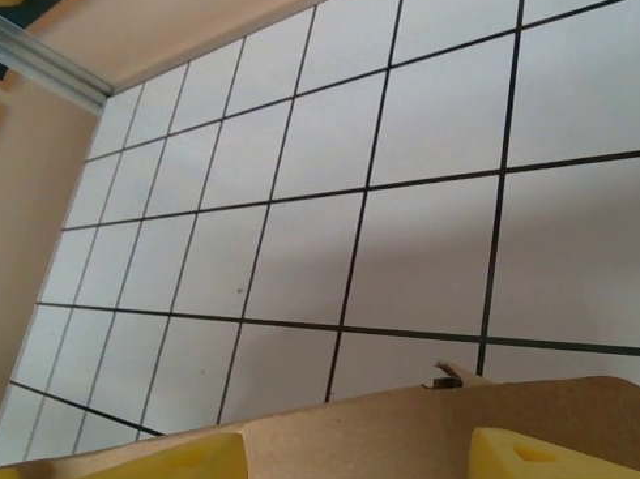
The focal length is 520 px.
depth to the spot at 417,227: 33 cm
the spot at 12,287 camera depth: 70 cm
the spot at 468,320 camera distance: 28 cm
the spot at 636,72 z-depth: 27 cm
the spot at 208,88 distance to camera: 57 cm
